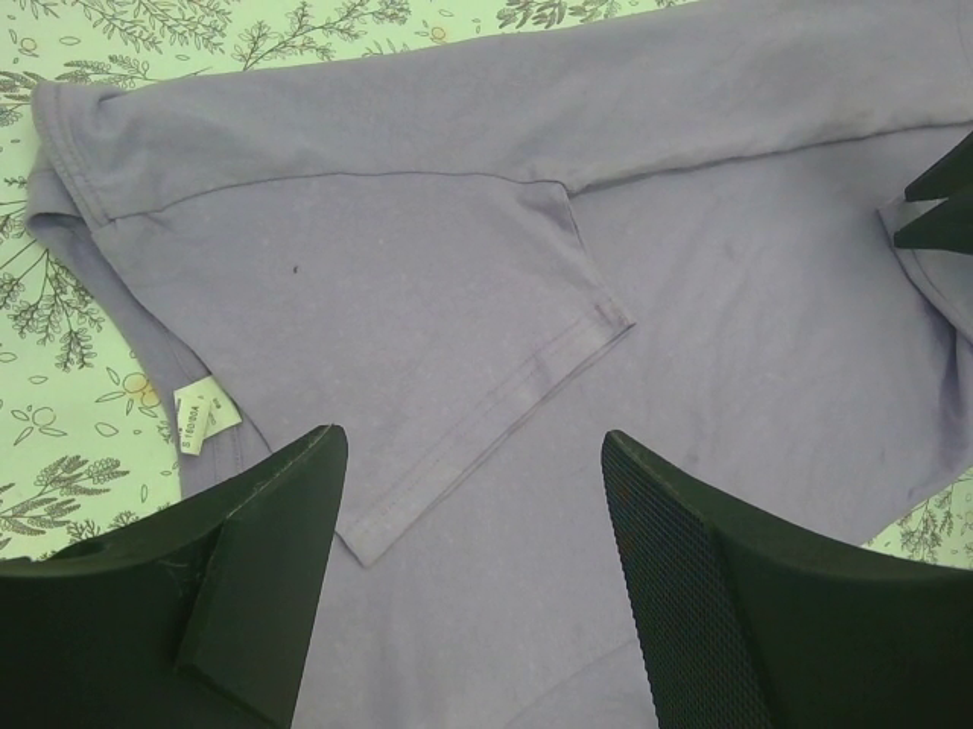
To line up with the fabric at (x=785, y=365), the gripper must shift right.
